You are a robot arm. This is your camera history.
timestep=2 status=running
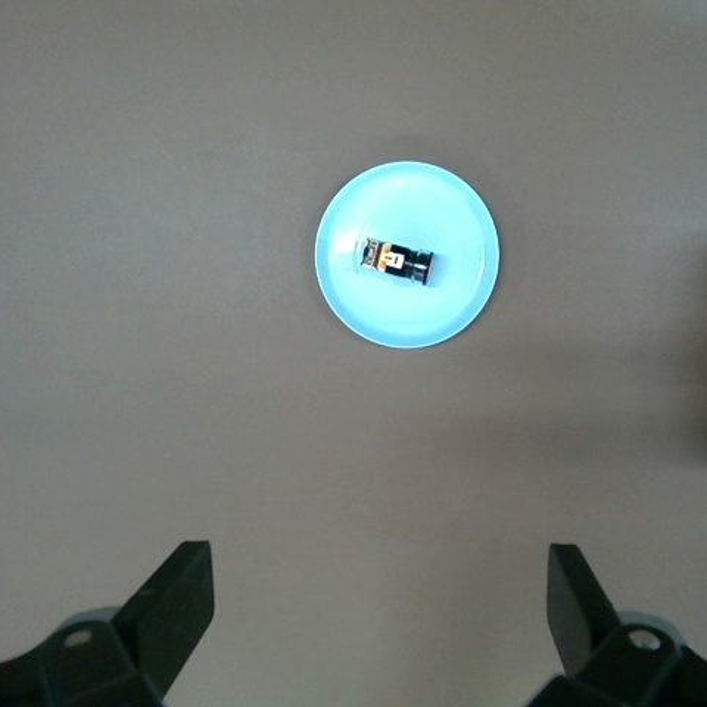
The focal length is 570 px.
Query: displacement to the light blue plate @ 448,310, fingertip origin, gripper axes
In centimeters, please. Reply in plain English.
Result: 4.3 centimeters right, 7.6 centimeters up and 43.7 centimeters forward in the gripper frame.
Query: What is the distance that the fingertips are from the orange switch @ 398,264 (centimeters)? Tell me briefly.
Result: My estimate: 42.2 centimeters.
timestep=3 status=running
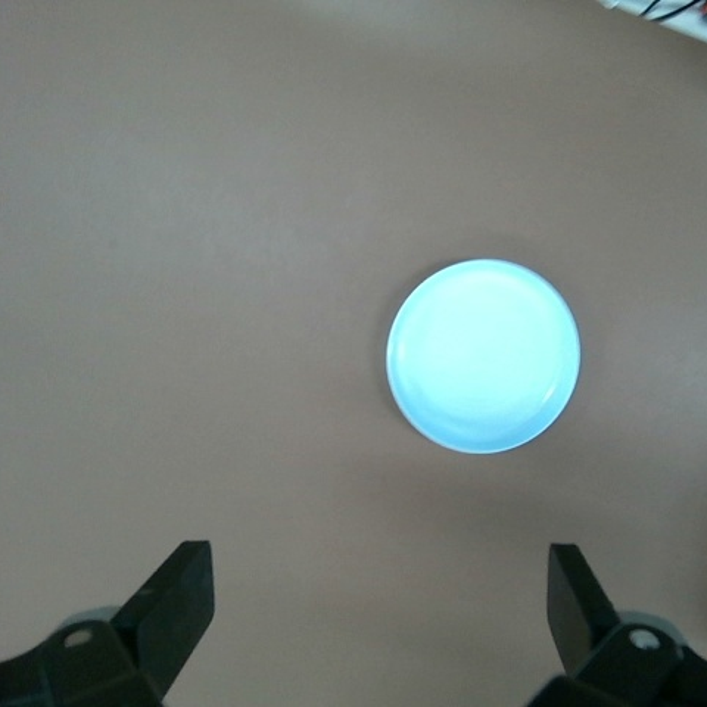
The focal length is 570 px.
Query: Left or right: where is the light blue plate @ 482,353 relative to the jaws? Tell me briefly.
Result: Looks like right.
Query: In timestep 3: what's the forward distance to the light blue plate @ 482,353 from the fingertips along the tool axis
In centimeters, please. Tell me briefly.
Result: About 40.1 centimeters.
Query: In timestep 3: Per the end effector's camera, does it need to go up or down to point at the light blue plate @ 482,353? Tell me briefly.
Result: Up from the camera's view.
